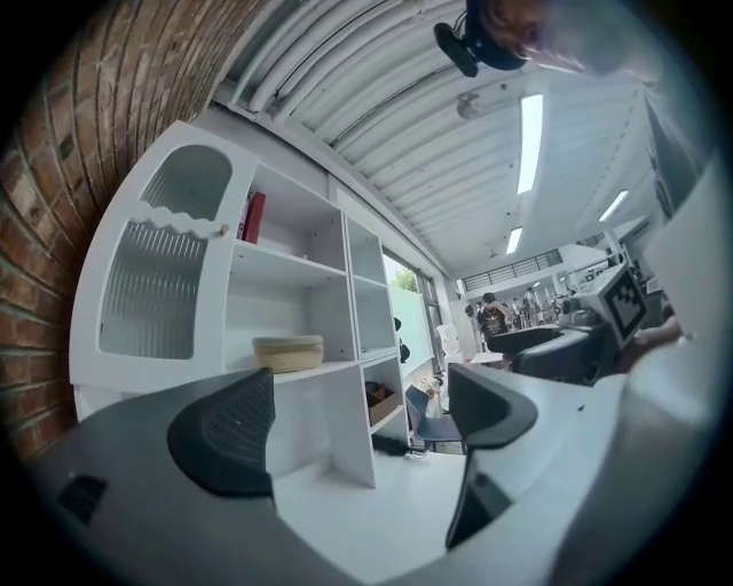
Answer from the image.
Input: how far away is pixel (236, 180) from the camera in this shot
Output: 350mm
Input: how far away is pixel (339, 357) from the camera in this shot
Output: 599mm
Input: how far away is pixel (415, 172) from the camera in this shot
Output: 1657mm
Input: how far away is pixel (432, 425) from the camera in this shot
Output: 1307mm
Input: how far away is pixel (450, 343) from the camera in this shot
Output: 2619mm
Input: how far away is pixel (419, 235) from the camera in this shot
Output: 2950mm
